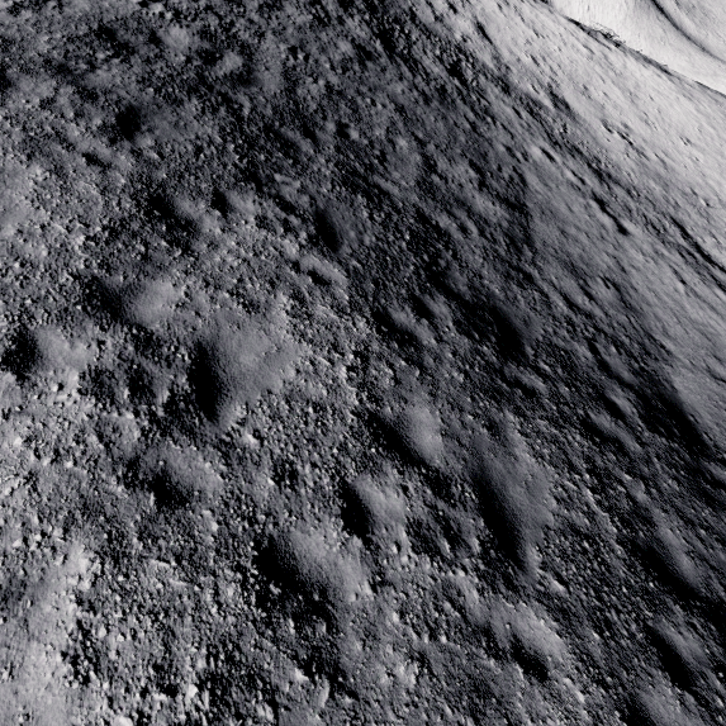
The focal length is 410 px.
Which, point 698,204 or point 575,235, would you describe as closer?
point 575,235

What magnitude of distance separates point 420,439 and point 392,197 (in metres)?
6.60

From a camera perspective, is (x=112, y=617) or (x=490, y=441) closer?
(x=112, y=617)

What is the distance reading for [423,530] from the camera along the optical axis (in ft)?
15.8

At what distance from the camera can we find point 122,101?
791cm

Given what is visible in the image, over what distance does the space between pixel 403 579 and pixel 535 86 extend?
25206mm

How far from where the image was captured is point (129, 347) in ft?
16.4

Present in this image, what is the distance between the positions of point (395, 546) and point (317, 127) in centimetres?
1015

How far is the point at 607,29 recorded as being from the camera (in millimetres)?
32421

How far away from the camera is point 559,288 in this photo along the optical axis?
407 inches

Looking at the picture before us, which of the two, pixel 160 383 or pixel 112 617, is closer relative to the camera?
pixel 112 617

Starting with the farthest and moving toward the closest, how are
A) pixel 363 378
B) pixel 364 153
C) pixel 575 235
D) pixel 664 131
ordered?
1. pixel 664 131
2. pixel 575 235
3. pixel 364 153
4. pixel 363 378

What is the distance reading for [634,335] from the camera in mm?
10232

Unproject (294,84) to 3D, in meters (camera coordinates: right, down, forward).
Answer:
(-1.91, -7.73, 11.32)

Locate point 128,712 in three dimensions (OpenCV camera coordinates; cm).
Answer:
(-177, 264, 304)

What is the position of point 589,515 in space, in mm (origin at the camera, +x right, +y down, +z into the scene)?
(3256, 2189, 5817)

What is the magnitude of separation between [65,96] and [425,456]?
8901mm

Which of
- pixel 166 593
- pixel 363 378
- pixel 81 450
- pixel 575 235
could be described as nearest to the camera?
pixel 166 593

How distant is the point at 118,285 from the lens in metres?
5.50

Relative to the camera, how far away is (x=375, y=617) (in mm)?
4014

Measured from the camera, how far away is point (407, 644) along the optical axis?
13.0 ft

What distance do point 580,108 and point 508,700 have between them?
26.9 metres

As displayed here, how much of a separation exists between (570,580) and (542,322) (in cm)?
557
